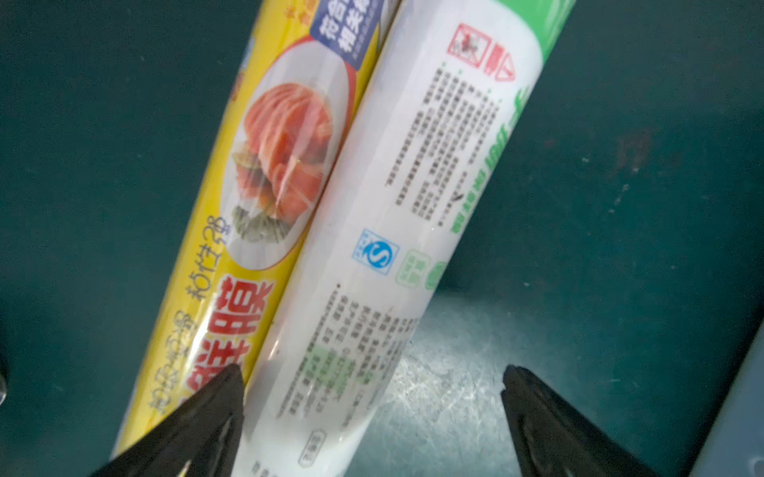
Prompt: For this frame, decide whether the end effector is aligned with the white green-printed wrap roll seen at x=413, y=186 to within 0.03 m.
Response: no

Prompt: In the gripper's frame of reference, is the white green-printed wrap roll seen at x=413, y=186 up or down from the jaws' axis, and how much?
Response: up: 6.6 cm

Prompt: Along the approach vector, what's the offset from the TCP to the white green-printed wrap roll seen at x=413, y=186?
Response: approx. 0.8 cm

